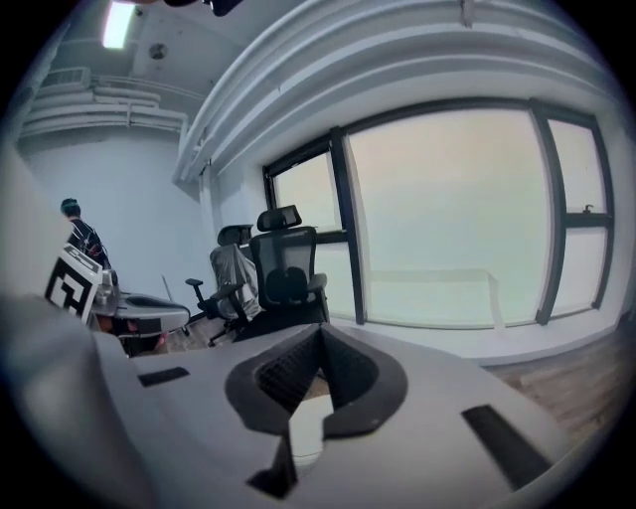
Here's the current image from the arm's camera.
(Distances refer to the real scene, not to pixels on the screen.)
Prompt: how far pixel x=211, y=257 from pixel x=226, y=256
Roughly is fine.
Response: 11 centimetres.

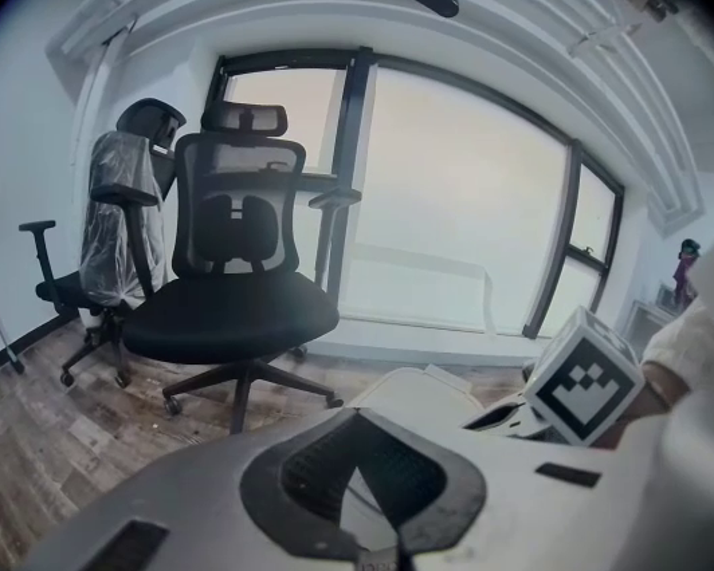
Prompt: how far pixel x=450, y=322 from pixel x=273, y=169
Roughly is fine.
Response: 144 centimetres.

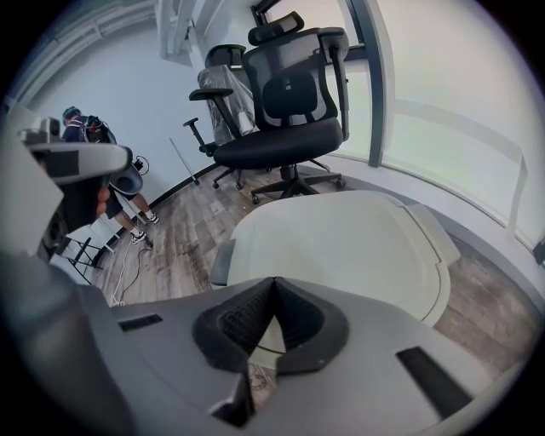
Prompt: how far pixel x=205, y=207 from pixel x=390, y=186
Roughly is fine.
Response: 148 centimetres.

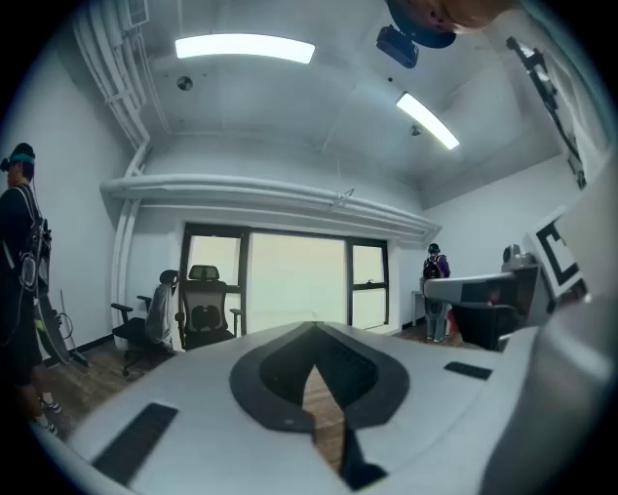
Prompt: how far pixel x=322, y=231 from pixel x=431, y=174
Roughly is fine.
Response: 299 centimetres.

